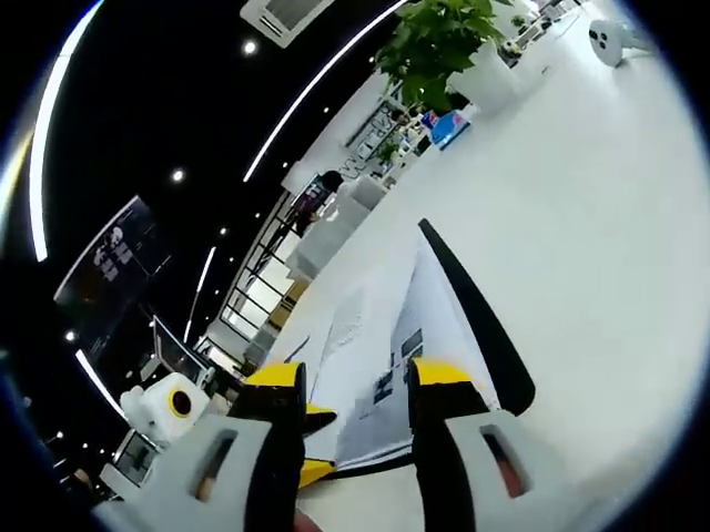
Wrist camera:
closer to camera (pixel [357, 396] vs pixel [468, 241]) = Pixel [357, 396]
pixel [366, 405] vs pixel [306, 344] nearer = Pixel [366, 405]
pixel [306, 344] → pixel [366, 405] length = 338 millimeters
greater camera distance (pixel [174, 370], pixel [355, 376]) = Pixel [174, 370]
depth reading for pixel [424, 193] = 463 millimeters
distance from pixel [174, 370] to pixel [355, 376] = 888 millimeters
